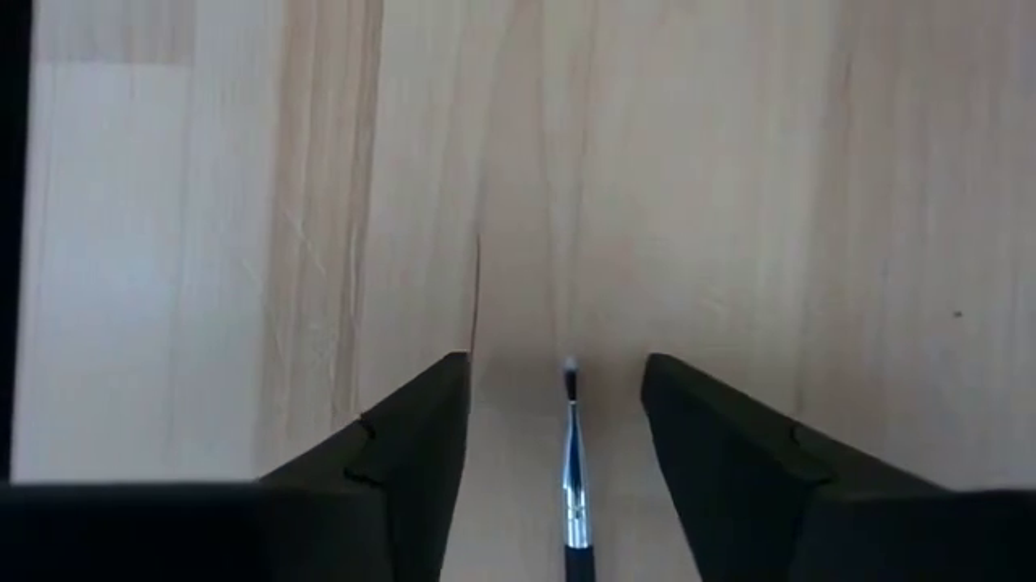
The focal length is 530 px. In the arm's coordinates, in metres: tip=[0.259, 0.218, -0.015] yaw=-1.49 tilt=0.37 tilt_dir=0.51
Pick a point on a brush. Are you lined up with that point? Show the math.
Brush: at (573, 469)
Spot straight below the gripper: (566, 375)
Gap right in the image ≈ 0.001 m
Gap up in the image ≈ -0.020 m
Image right, in the arm's axes = (cos(yaw), sin(yaw)) = (cos(-1.49), sin(-1.49)) = (0.081, -0.997)
Image up, in the arm's axes = (-sin(yaw), cos(yaw)) = (0.997, 0.081)
Move = gap right × image right + gap up × image up = 0.001 × (0.081, -0.997) + (-0.020) × (0.997, 0.081) = (-0.020, -0.003) m
Target = tip + move = (0.259, 0.218) + (-0.020, -0.003) = (0.239, 0.215) m
Distance to move = √((-0.020)² + (-0.003)²) = 0.02022 m
Lined up (within 0.02 m)? 0.02022 ≥ 0.02, so no
